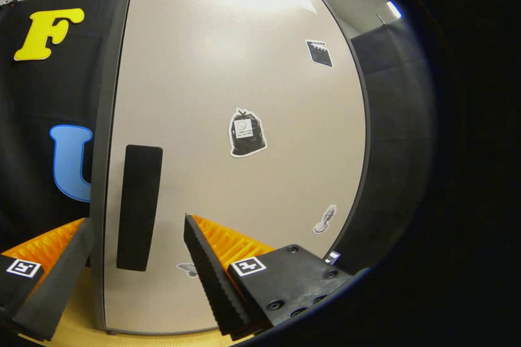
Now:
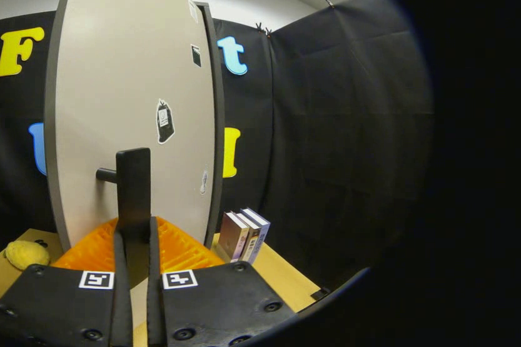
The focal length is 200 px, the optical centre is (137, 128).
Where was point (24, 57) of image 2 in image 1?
[55, 40]
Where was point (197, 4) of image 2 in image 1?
out of view
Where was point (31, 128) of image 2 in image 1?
[54, 131]
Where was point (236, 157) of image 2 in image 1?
hidden
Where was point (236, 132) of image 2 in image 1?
hidden
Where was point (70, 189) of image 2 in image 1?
moved
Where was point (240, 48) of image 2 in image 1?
hidden
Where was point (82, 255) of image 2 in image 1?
on the gripper
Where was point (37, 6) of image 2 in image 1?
out of view
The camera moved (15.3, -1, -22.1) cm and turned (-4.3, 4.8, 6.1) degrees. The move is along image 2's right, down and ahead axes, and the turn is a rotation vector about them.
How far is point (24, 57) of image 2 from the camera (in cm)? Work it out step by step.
In image 1: (55, 40)
Lens distortion: too large to triangulate
Depth ≈ 89.1 cm
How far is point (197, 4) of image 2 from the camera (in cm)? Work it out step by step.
In image 1: out of view, so can't triangulate
Depth ≈ 40.6 cm
